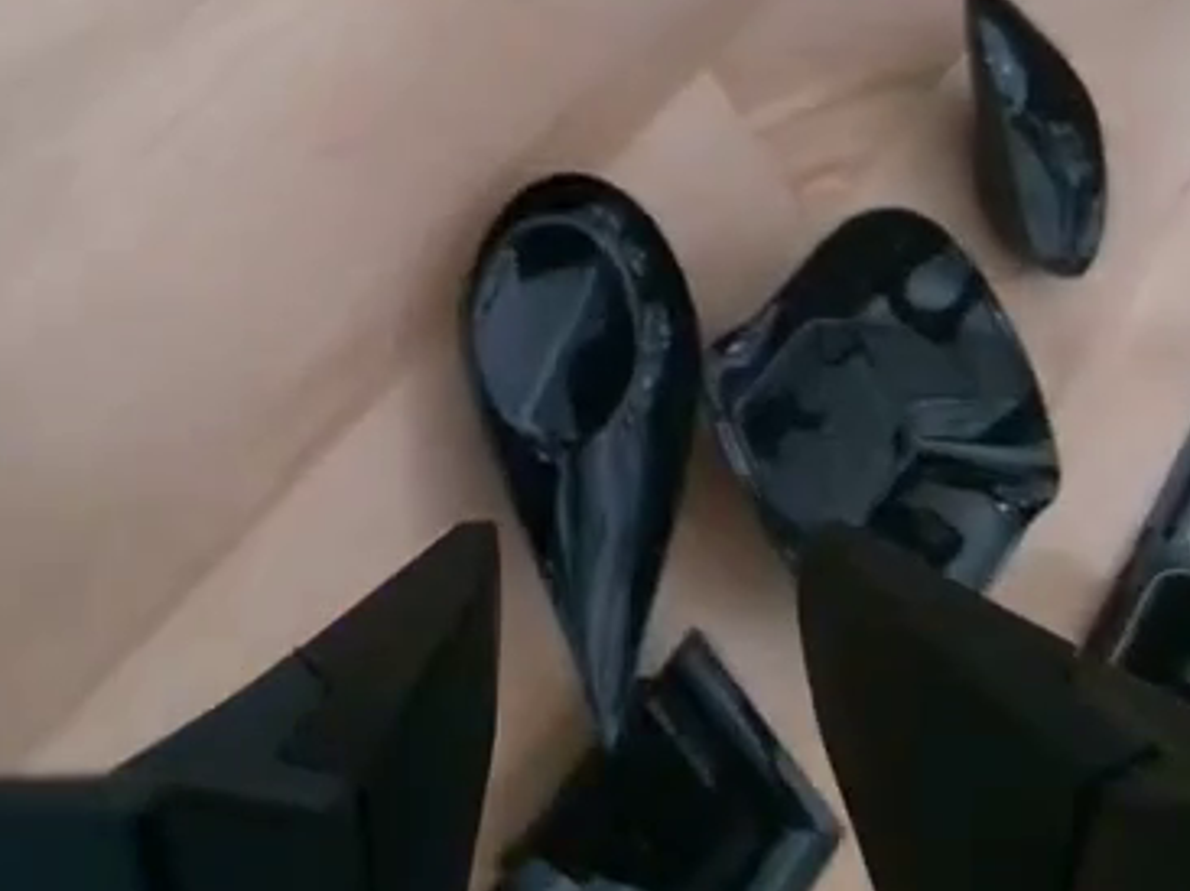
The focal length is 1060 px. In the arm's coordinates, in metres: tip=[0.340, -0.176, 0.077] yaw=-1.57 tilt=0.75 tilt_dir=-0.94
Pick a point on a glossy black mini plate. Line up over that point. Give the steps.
Glossy black mini plate: pixel (671, 856)
Spot straight below the gripper: (331, 536)
Offset right in the image ≈ 0.065 m
Offset up in the image ≈ -0.062 m
Image right, in the arm's axes = (cos(yaw), sin(yaw)) = (cos(-1.57), sin(-1.57)) = (0.001, -1.000)
Image up, in the arm's axes = (-sin(yaw), cos(yaw)) = (1.000, 0.001)
Move = offset right × image right + offset up × image up = 0.065 × (0.001, -1.000) + (-0.062) × (1.000, 0.001) = (-0.062, -0.065) m
Goal = tip + move = (0.340, -0.176) + (-0.062, -0.065) = (0.278, -0.241) m
Distance to move = √((-0.062)² + (-0.065)²) = 0.090 m
Lined up before the move (within 0.02 m)? 0.090 ≥ 0.02, so no
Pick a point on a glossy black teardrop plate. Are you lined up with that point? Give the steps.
Glossy black teardrop plate: pixel (882, 421)
Spot straight below the gripper: (331, 536)
Offset right in the image ≈ 0.103 m
Offset up in the image ≈ 0.020 m
Image right, in the arm's axes = (cos(yaw), sin(yaw)) = (cos(-1.57), sin(-1.57)) = (0.001, -1.000)
Image up, in the arm's axes = (-sin(yaw), cos(yaw)) = (1.000, 0.001)
Move = offset right × image right + offset up × image up = 0.103 × (0.001, -1.000) + 0.020 × (1.000, 0.001) = (0.020, -0.103) m
Goal = tip + move = (0.340, -0.176) + (0.020, -0.103) = (0.360, -0.279) m
Distance to move = √(0.020² + (-0.103)²) = 0.105 m
Lined up (within 0.02 m)? 0.105 ≥ 0.02, so no
